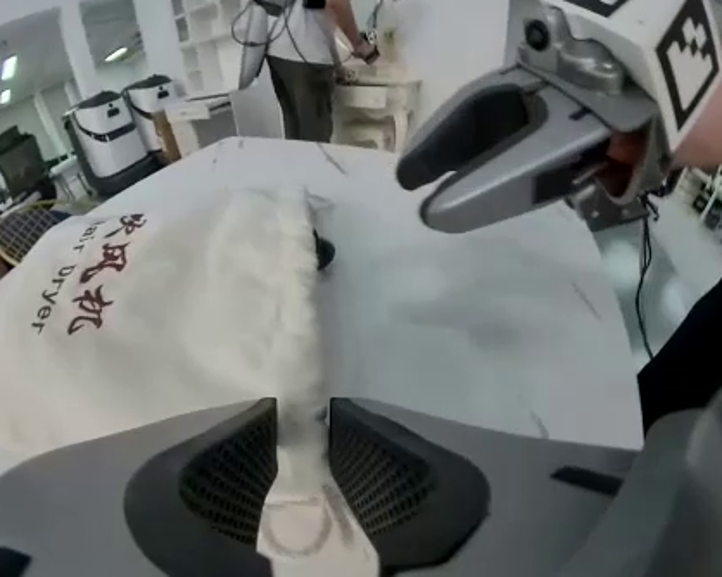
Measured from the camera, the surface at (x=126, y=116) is 68.0in away.
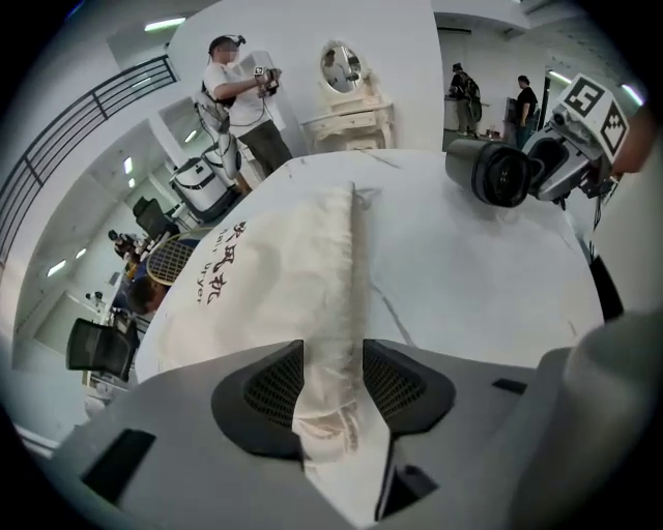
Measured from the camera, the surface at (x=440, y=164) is 9.9in away.
